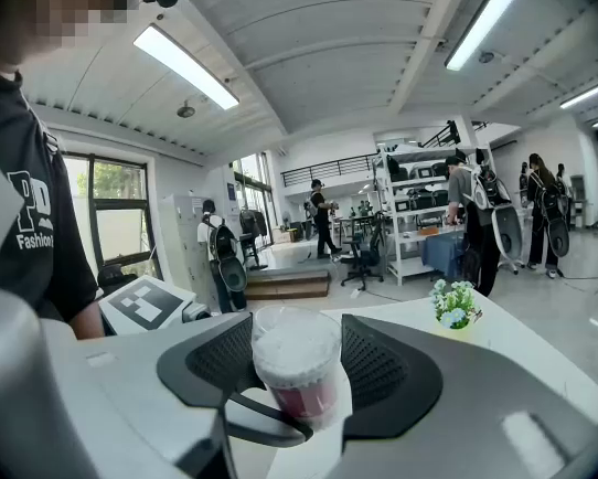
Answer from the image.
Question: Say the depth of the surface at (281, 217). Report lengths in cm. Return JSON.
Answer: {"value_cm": 510}

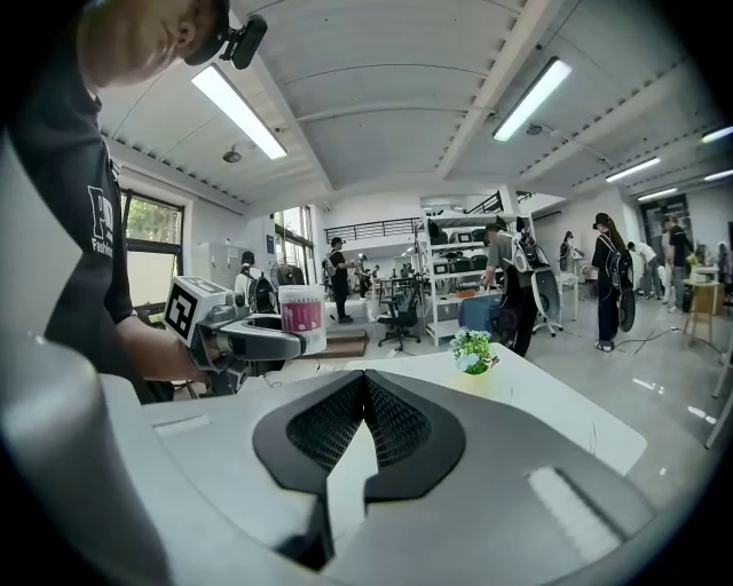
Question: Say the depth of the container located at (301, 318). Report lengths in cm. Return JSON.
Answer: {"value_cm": 18}

